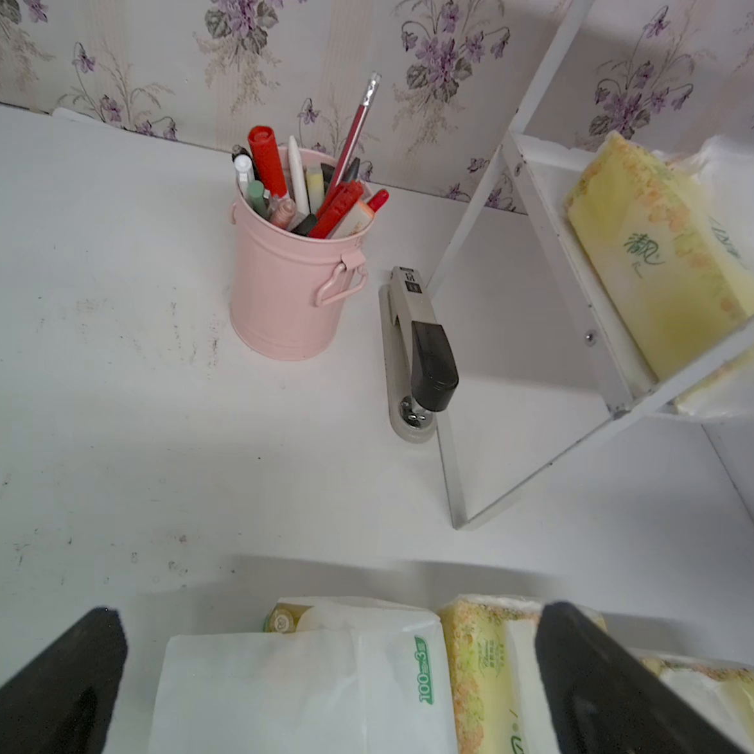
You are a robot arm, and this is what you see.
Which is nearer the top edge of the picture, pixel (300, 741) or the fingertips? the fingertips
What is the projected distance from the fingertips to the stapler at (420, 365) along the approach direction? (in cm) 21.5 centimeters
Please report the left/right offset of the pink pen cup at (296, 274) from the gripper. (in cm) left 2.4 centimeters
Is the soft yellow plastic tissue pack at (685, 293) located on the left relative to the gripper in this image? no
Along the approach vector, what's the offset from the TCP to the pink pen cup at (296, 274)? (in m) 0.217 meters
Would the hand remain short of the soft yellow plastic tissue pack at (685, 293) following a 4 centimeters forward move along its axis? yes
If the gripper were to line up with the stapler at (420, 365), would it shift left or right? right
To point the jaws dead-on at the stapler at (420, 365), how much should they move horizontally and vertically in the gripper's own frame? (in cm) right 6.1 centimeters, down 4.1 centimeters
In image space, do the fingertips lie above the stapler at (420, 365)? no
